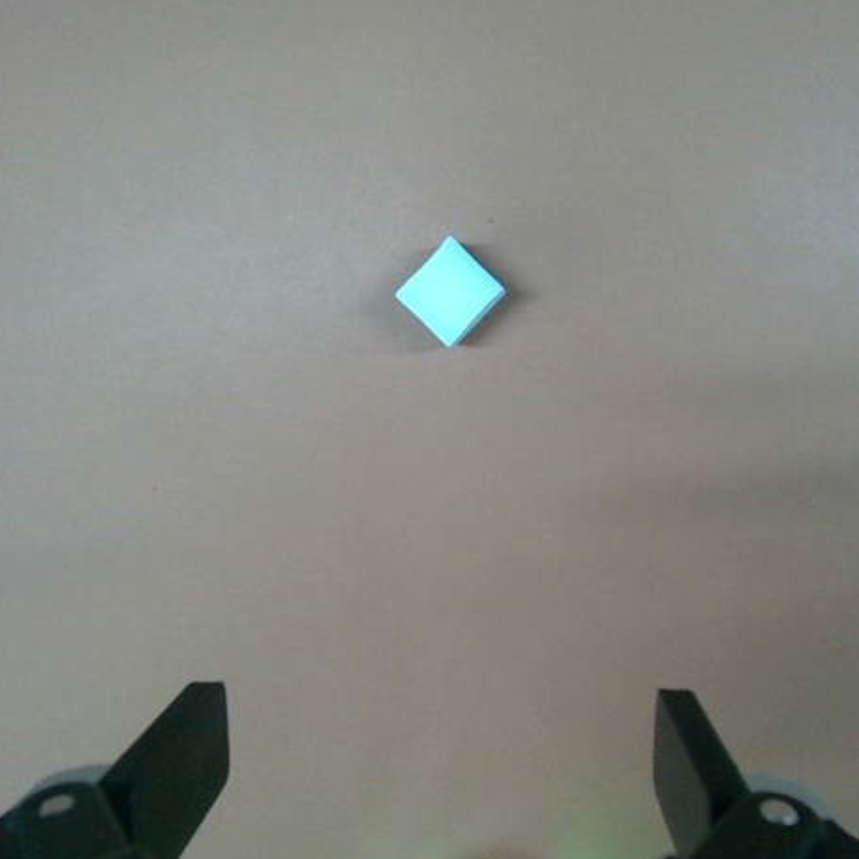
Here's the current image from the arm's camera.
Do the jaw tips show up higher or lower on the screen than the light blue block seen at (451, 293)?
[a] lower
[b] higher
[a] lower
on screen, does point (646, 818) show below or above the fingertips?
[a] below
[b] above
[a] below
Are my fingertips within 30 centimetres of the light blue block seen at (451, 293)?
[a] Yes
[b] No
[b] No
